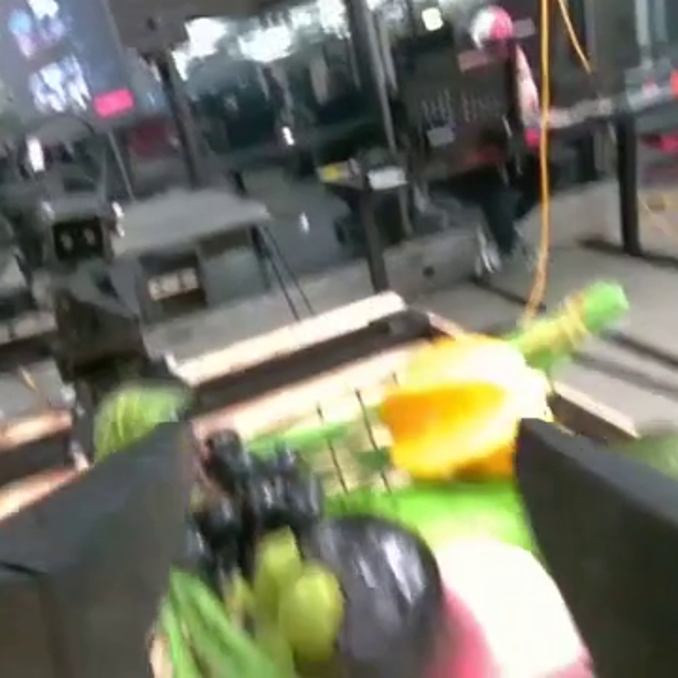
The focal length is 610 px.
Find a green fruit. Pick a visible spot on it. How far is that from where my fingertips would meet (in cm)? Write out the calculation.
Where the fingertips would meet: at (361, 441), depth ≈ 10.9 cm
Green fruit: at (313, 599), depth ≈ 18.6 cm
Forward = object depth - fingertip depth = 18.6 - 10.9 = 7.7 cm
Right of the fingertips ≈ -0.7 cm
Down from the fingertips ≈ 6.2 cm
Total distance = sqrt(forward^2 + right^2 + down^2) = sqrt(7.7^2 + (-0.7)^2 + 6.2^2) = 9.9 cm
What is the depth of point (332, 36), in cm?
341.6
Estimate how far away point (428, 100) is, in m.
2.135
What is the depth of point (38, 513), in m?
0.070
